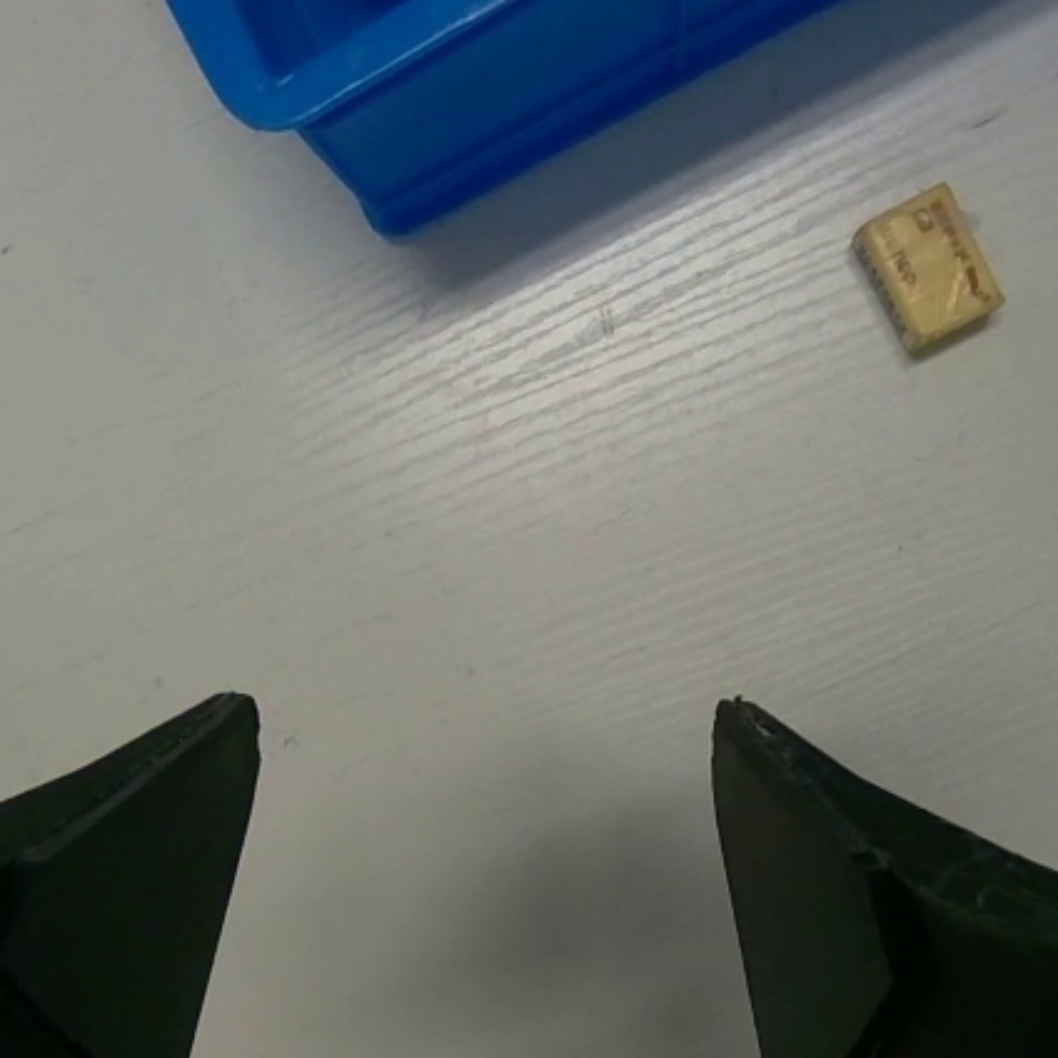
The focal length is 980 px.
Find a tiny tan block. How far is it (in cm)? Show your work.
Location: (929, 273)
Edges: (897, 207), (958, 329)
Apparent size = sqrt((958 - 897)^2 + (329 - 207)^2) = 136 px
Real size: about 3.3 cm
Distance from the camera = focal length * real size / apparent size = 980 * 3.3 / 136 = 23.8 cm
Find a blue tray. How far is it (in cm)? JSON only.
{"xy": [425, 98], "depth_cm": 19.8}
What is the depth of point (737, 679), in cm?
25.6
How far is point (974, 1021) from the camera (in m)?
0.063
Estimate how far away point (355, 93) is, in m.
0.177
